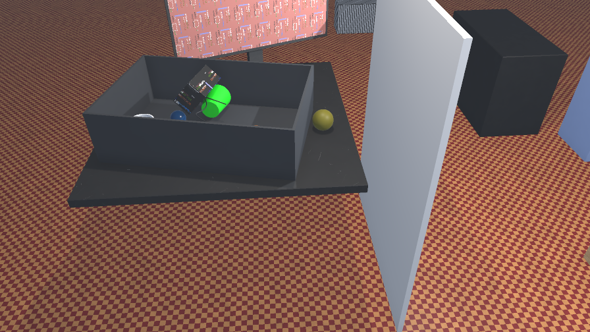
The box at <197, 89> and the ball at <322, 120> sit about 1.3 ft from each other.
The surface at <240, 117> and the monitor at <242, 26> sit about 1.1 ft from each other.
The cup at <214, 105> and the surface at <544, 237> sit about 5.4 ft from each other.
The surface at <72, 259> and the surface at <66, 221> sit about 0.9 ft from each other.
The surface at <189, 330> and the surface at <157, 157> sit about 2.6 ft from each other.
